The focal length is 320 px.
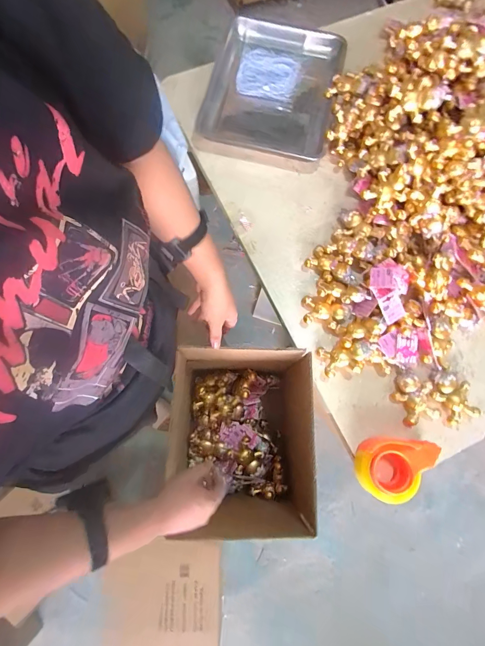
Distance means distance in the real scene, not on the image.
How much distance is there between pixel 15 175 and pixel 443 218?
2.560 feet

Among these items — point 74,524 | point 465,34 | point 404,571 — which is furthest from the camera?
point 404,571

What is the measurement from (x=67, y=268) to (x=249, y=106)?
897 millimetres

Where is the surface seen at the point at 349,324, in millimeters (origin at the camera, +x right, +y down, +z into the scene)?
(239, 3, 734)

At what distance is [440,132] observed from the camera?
0.70 m

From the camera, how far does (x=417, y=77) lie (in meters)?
0.73

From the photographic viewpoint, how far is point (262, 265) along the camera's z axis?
79.3 cm

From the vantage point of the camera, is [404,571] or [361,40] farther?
[404,571]

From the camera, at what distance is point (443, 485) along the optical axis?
1327 millimetres

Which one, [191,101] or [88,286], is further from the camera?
[191,101]

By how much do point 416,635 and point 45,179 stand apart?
1.64 m

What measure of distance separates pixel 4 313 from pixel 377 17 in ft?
4.33

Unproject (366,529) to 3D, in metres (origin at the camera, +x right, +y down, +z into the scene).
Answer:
(0.480, 0.807, 1.256)

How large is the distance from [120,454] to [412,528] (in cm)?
118.1

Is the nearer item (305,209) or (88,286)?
(88,286)

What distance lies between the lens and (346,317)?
0.73 m

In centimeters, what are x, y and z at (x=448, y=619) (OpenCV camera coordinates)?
(71.5, 103.3, 113.1)

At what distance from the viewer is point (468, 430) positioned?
0.71 m

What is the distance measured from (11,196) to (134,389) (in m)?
0.25

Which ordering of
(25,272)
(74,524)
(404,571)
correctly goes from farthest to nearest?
(404,571) → (74,524) → (25,272)

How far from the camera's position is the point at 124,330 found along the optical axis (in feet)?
1.00

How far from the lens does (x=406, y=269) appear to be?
738 millimetres

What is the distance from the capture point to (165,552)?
3.381ft
